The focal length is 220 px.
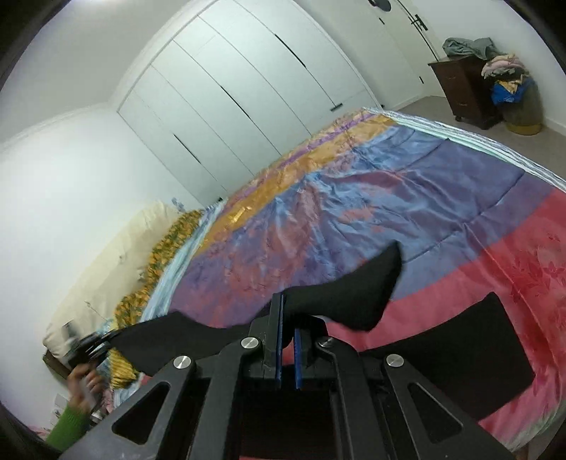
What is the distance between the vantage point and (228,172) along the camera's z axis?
236.1 cm

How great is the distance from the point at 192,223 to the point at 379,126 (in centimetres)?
150.9

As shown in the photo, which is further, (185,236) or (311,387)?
(185,236)

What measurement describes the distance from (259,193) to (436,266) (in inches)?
42.26

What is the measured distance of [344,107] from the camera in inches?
73.15

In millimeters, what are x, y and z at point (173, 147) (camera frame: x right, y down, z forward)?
(-1341, -1139, 2153)

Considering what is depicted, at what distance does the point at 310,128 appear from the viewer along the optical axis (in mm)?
2026

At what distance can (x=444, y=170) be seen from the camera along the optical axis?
354 mm

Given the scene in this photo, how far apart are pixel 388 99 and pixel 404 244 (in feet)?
8.540

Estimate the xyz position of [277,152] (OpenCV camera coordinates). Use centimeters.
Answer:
(-9.4, -98.0, 220.5)

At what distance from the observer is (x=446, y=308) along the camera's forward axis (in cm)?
21.0

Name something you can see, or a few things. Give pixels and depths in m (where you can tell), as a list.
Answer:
- bed [407, 184]: 0.413 m
- green sleeve [67, 430]

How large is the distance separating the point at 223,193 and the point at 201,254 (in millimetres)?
1588

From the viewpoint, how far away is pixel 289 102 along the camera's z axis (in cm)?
186.5

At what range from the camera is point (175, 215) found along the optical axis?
1.865m

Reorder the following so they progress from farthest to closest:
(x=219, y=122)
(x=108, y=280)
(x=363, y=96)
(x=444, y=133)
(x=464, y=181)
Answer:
(x=219, y=122) → (x=363, y=96) → (x=108, y=280) → (x=444, y=133) → (x=464, y=181)

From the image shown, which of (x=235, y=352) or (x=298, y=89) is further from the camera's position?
(x=298, y=89)

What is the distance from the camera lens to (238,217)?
113.7cm
